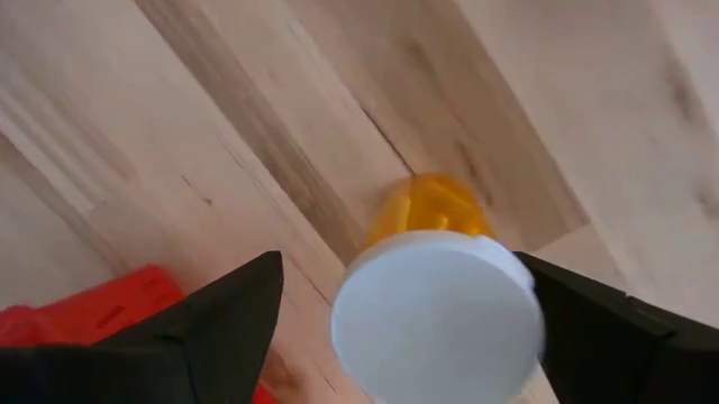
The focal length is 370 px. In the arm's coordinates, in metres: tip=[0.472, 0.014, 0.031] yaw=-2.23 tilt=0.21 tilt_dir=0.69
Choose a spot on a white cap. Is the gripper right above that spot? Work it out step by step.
White cap: pixel (438, 327)
Where the gripper would land: (400, 265)
Gap right in the picture ≈ 0.012 m
Gap up in the picture ≈ 0.003 m
Picture right, in the arm's axes = (cos(yaw), sin(yaw)) = (cos(-2.23), sin(-2.23)) = (-0.612, -0.790)
Picture up, in the arm's axes = (-sin(yaw), cos(yaw)) = (0.790, -0.612)
Move = gap right × picture right + gap up × picture up = 0.012 × (-0.612, -0.790) + 0.003 × (0.790, -0.612) = (-0.005, -0.011) m
Target = tip + move = (0.472, 0.014) + (-0.005, -0.011) = (0.467, 0.003) m
Distance to move = √((-0.005)² + (-0.011)²) = 0.012 m
Lined up (within 0.02 m)? 0.012 < 0.02, so yes
